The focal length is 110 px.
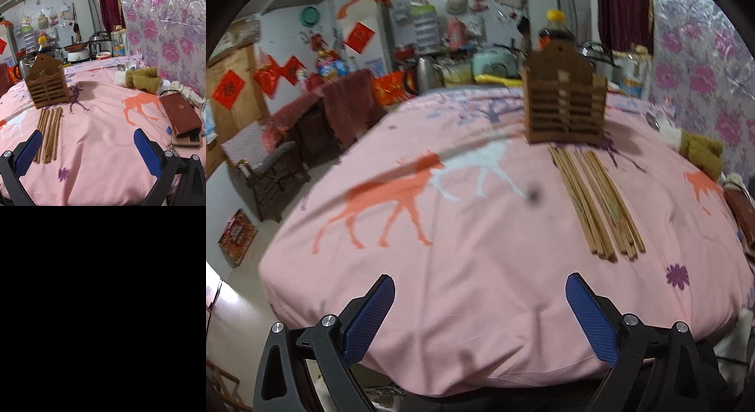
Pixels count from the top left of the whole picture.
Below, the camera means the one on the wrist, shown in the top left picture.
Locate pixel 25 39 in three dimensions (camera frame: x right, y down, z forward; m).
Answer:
(-1.541, -1.310, 1.592)

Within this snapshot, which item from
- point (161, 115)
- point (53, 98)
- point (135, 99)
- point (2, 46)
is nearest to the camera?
point (161, 115)

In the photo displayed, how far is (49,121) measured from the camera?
0.321m

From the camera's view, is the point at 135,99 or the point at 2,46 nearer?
the point at 135,99

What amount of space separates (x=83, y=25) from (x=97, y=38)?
1452 mm

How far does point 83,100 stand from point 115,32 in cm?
69.8

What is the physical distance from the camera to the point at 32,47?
1738 mm

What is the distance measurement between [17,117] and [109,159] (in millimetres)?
392

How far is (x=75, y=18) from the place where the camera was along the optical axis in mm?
1882

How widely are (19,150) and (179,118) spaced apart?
0.295 metres

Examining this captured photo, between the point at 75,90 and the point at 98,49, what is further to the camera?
the point at 98,49

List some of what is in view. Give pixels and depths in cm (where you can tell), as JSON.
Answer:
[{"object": "chopsticks", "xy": [50, 129], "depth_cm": 29.4}, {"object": "holder", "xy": [47, 88], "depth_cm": 36.1}, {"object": "phone", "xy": [182, 141]}]

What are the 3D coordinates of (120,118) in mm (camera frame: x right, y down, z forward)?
(47, 44, 301)

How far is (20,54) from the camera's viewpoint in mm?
1638

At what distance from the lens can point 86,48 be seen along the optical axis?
3.347ft

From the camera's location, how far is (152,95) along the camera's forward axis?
362 mm

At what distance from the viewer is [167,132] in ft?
0.776

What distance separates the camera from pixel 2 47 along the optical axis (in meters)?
1.493
